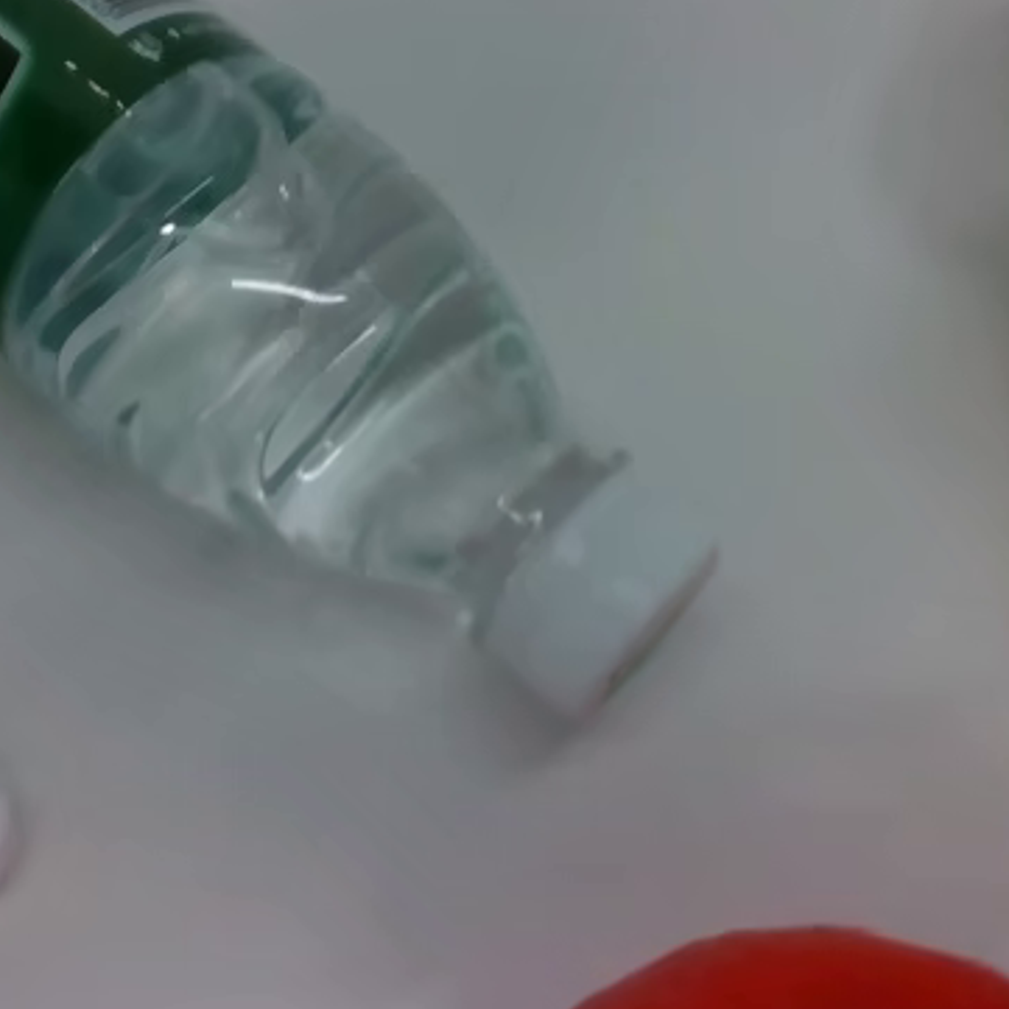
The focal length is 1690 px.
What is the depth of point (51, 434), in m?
0.27
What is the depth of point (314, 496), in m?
0.23
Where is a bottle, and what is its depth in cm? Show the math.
Location: (197, 255)
Edges: (52, 401), (316, 90)
Size in the image = sqrt((316 - 52)^2 + (401 - 90)^2) = 408 px
Actual size ≈ 5.8 cm
Distance from the camera = focal length * actual size / size in the image = 1690 * 5.8 / 408 = 24.0 cm
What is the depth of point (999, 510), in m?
0.27
